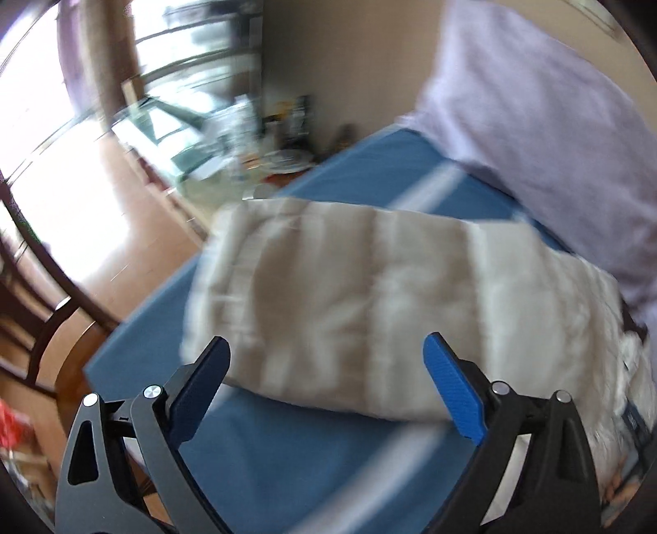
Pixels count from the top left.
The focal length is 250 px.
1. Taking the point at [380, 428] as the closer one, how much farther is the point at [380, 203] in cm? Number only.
11.8
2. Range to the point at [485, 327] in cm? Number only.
18.2
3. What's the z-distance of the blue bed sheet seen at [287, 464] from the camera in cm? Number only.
12.9
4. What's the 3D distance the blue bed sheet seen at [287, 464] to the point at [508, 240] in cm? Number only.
27.8
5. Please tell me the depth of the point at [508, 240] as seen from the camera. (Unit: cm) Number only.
21.2
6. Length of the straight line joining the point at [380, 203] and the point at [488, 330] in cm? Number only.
16.8
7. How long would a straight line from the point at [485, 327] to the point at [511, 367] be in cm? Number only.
4.5
